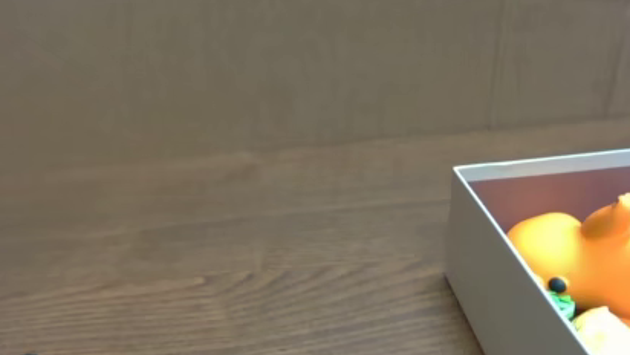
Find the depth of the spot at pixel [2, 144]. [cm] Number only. 59
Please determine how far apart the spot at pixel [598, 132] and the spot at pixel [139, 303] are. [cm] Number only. 53
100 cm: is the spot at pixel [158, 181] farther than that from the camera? Nope
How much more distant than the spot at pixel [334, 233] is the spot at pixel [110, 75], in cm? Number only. 12
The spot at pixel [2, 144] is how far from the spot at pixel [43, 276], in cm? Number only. 27
